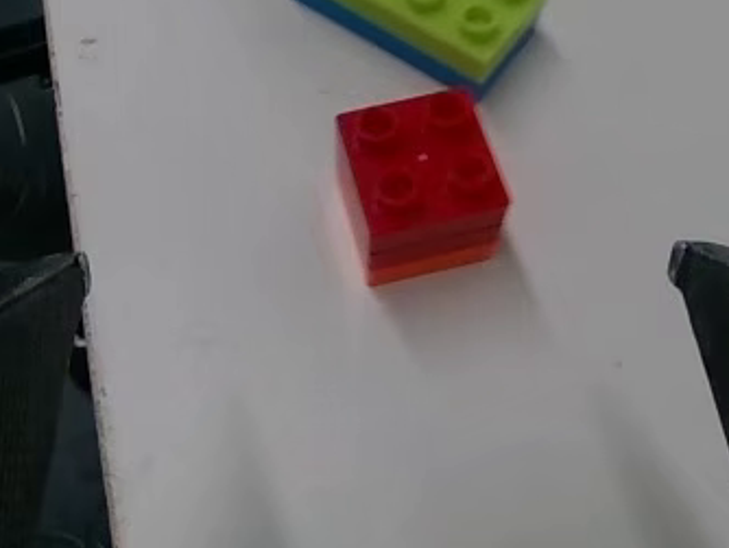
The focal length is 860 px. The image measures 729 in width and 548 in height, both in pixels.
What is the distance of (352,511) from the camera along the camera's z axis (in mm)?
182

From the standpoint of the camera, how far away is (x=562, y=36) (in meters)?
0.233

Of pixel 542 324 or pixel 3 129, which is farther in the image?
pixel 3 129

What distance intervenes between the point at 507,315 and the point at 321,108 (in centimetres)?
7.4

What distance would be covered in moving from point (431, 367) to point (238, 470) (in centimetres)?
4.8

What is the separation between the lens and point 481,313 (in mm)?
199

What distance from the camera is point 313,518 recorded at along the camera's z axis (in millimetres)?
181

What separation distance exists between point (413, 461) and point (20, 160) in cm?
32.0

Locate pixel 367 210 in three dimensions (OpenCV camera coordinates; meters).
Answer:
(0.000, -0.013, 0.176)

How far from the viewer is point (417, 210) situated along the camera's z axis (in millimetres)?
176

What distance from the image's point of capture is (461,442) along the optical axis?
0.614 feet

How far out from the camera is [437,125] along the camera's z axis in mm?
182

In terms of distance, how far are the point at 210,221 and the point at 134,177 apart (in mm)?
24

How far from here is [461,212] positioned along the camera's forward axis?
6.96 inches

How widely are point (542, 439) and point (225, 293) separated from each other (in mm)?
78

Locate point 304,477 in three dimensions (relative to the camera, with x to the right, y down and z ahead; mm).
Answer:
(-13, 43, 185)

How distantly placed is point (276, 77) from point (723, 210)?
0.118 m

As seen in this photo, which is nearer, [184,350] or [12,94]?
[184,350]

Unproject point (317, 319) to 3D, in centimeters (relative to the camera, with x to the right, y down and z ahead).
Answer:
(-1.1, 1.1, 20.1)

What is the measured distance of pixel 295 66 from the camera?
231 mm

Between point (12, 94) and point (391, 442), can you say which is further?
point (12, 94)
